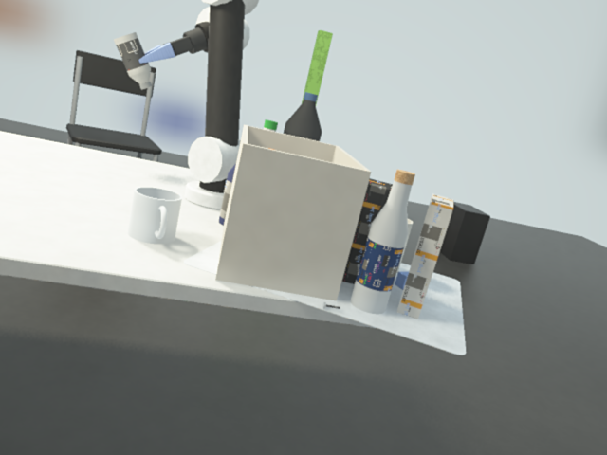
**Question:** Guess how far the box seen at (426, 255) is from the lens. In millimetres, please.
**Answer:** 838 millimeters

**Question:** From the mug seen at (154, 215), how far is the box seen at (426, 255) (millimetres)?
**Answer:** 466 millimeters

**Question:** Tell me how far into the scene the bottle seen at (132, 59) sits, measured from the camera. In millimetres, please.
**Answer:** 1352 millimeters

